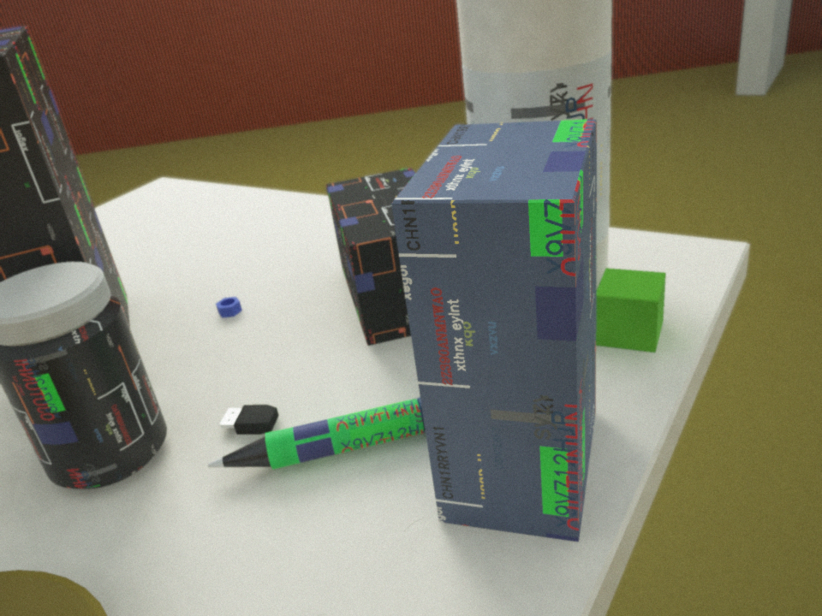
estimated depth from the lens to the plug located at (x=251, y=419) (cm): 39.3
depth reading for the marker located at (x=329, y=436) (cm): 36.0
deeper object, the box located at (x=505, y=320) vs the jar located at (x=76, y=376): jar
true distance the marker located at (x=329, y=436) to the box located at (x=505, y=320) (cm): 14.3
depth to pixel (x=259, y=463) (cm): 35.9
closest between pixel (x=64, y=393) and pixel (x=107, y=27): pixel (x=64, y=393)
